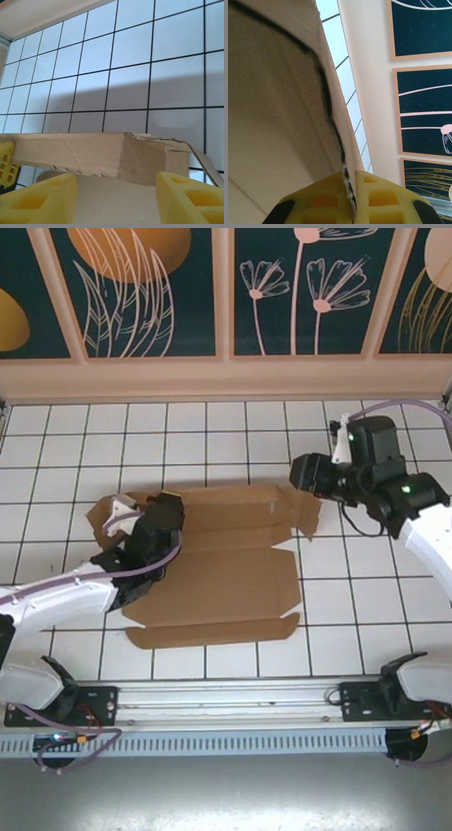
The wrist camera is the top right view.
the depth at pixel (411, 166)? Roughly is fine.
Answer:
681 mm, roughly.
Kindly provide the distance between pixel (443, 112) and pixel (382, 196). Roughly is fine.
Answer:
Somewhere around 523 mm.
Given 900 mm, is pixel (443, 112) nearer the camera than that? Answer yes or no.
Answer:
Yes.
